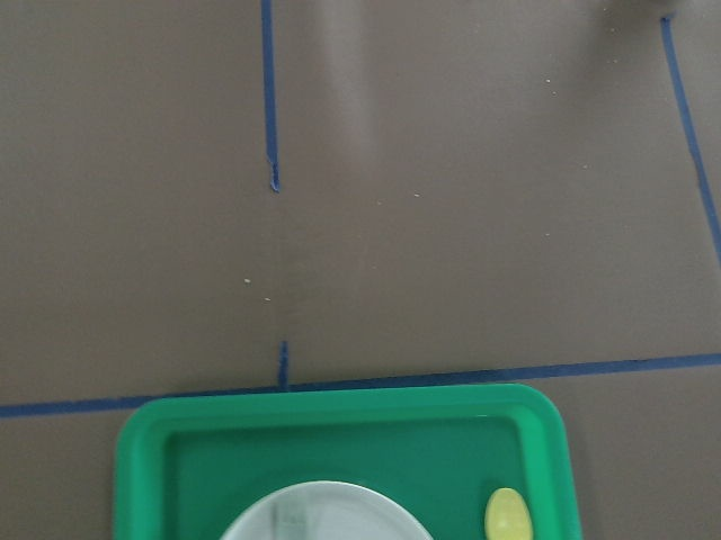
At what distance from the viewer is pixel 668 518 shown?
1.369 ft

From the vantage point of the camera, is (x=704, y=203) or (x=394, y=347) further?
(x=704, y=203)

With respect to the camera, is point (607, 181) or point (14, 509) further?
point (607, 181)

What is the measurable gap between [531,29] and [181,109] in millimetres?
349

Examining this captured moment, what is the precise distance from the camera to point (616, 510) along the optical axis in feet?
1.368

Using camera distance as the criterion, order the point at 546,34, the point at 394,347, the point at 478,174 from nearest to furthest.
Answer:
the point at 394,347
the point at 478,174
the point at 546,34

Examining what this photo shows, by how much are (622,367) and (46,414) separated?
47.9cm

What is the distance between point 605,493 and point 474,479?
0.353 feet

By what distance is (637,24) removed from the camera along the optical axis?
1.732ft

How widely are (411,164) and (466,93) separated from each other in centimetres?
9.3

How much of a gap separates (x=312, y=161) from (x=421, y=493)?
0.297m

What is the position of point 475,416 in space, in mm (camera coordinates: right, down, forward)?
(93, 117, 425)

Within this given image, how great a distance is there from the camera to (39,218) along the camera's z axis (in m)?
0.456

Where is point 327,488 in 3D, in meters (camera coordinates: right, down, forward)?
(-0.026, 0.164, 0.398)

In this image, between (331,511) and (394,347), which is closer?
(331,511)

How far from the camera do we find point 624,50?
1.707 ft

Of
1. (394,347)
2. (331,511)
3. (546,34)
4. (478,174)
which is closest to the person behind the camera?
(331,511)

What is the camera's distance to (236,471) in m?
0.408

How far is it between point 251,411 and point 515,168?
315 mm

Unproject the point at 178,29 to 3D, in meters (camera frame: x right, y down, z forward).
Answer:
(-0.176, -0.235, 0.504)

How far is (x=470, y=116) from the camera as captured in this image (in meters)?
0.496

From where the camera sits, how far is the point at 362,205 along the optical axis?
0.469 metres

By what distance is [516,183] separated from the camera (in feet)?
1.577
